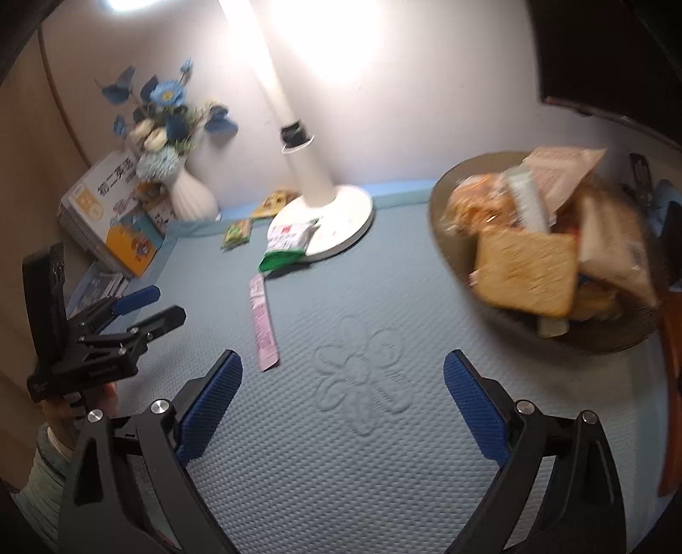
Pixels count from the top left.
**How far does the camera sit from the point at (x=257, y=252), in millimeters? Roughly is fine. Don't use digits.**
three hundred eighty-five millimetres

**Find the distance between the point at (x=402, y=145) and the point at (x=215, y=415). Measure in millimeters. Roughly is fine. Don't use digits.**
four hundred thirteen millimetres

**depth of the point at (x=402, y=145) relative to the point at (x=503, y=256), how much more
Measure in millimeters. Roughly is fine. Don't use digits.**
two hundred eight millimetres

